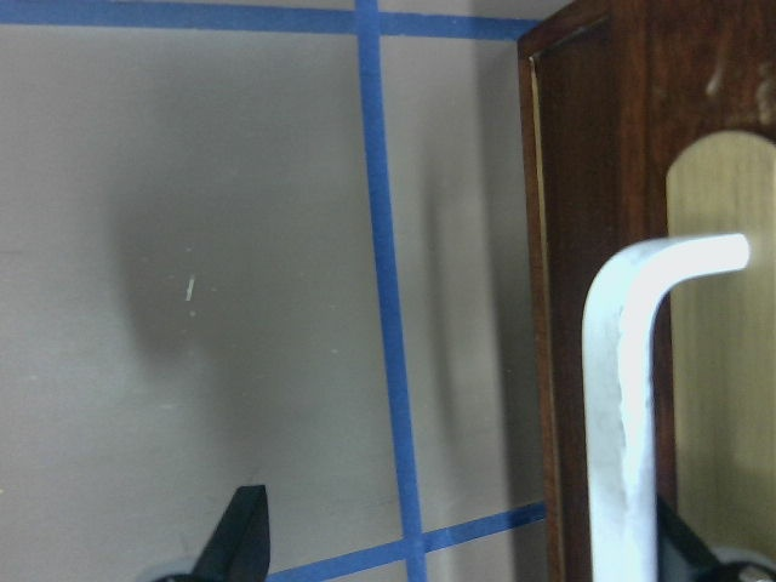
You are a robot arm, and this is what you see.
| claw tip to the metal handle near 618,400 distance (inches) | 2.4 |
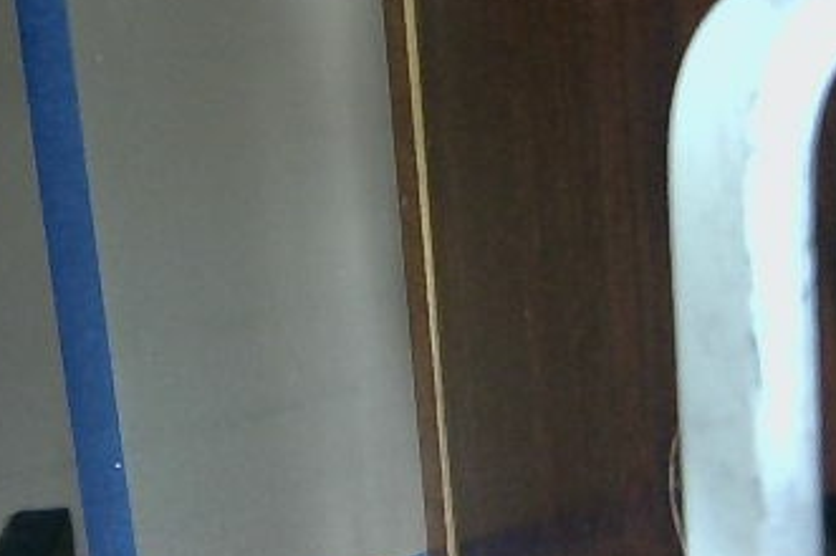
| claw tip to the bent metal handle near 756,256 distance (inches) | 2.8 |
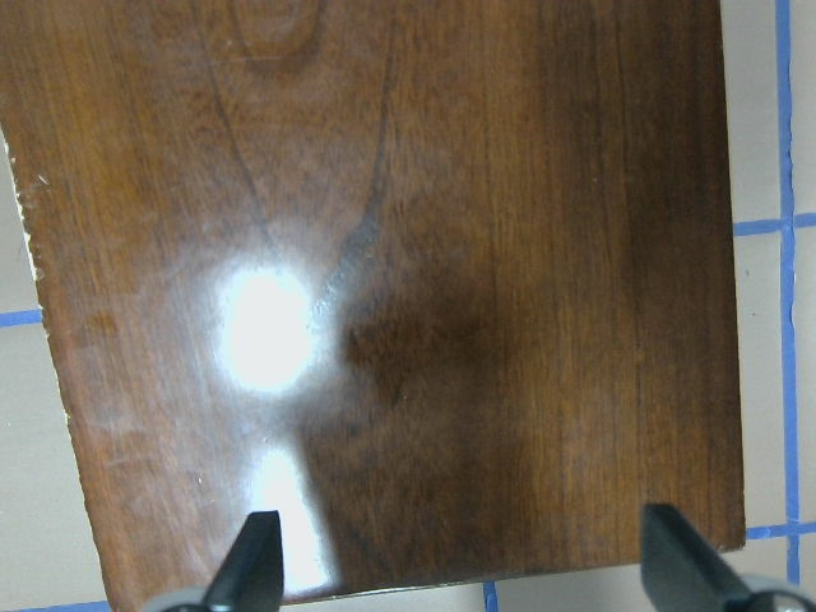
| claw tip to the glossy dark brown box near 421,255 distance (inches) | 3.7 |
